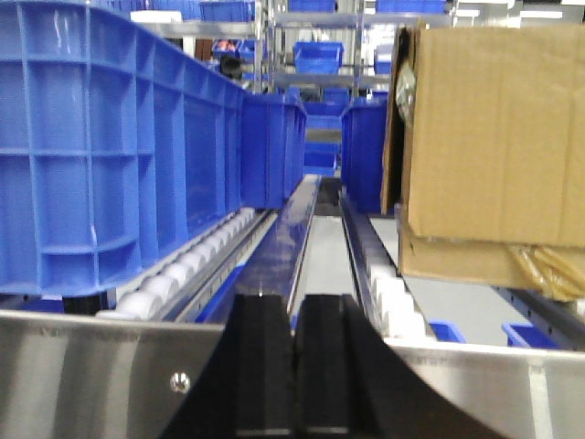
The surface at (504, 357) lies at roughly 21.1 centimeters from the camera.
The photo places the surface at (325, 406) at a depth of 7.6 centimeters.
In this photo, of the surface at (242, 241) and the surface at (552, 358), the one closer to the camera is the surface at (552, 358).
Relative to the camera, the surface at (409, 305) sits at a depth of 31.7 centimeters.
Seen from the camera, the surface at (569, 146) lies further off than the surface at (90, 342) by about 10.8 centimeters.
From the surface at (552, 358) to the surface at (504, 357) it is 2.1 centimeters.
